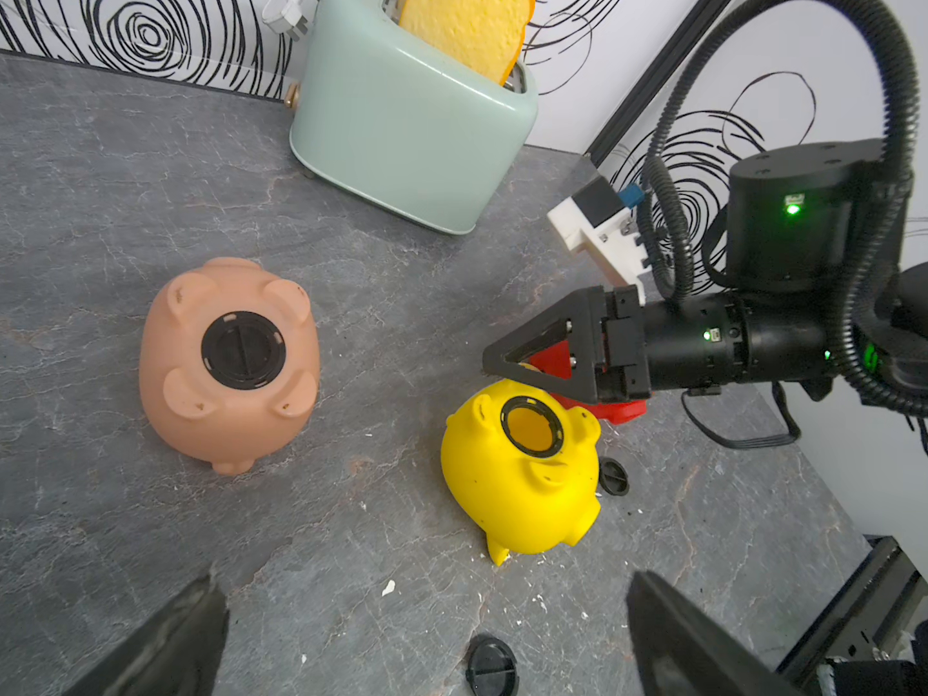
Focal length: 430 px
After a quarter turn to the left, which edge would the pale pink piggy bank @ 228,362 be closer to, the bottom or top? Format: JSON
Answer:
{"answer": "bottom"}
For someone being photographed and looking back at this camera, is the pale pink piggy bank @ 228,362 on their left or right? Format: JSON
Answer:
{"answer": "right"}
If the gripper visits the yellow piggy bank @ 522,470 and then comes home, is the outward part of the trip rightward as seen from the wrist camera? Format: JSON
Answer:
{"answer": "yes"}
